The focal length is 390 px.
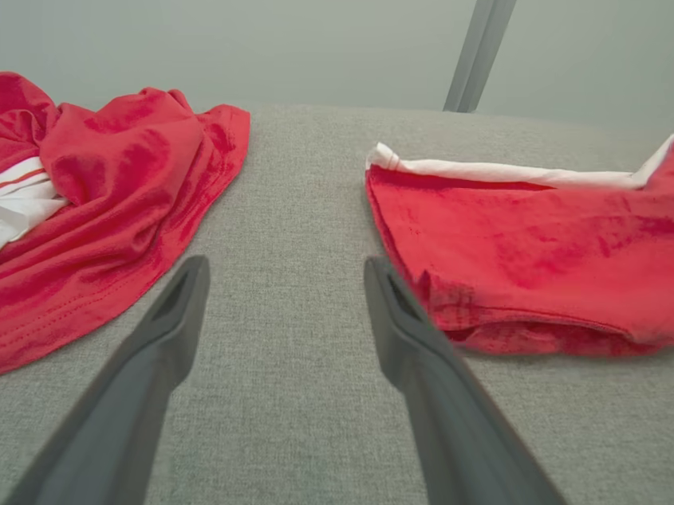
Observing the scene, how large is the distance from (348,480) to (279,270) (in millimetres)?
104

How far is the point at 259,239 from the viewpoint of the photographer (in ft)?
0.735

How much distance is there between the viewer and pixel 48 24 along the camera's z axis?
52.0 centimetres

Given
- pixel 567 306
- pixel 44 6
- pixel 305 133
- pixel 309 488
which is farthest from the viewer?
pixel 44 6

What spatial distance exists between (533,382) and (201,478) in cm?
14.8

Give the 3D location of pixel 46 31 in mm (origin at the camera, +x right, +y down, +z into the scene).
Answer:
(-443, -344, 525)

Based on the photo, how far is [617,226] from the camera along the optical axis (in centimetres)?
24.1

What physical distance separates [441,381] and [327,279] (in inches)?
5.38

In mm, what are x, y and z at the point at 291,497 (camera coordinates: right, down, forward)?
(-16, 89, 140)

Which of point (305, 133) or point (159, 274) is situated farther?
point (305, 133)

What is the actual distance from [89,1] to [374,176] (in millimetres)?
566

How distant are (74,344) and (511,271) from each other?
0.220 m

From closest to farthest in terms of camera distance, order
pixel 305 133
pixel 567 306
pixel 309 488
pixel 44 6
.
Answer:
pixel 309 488 < pixel 567 306 < pixel 305 133 < pixel 44 6

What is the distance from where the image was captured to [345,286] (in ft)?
0.686

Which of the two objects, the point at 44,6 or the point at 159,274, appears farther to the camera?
the point at 44,6

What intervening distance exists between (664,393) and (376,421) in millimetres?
137

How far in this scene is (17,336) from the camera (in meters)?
0.144

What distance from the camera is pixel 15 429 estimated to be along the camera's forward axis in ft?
0.433

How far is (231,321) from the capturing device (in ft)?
0.598

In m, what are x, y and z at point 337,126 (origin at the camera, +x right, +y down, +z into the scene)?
(0.001, -0.110, 0.344)

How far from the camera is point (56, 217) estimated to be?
0.170m

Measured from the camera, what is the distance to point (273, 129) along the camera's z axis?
32.6 cm

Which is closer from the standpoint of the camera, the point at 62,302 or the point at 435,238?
the point at 62,302
